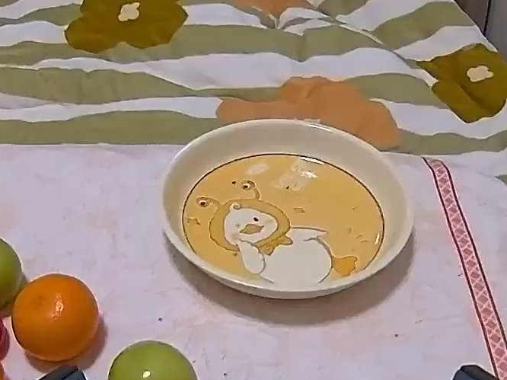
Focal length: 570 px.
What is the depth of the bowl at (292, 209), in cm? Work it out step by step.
True size ≈ 19.4 cm
Edges: (162, 209), (410, 209)
Size in the image = 410 − 162 = 248 px
Depth = focal length × true size / size in the image = 570 × 19.4 / 248 = 44.6 cm
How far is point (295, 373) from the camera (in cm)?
36.4
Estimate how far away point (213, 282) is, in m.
0.414
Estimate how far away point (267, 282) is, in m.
0.410
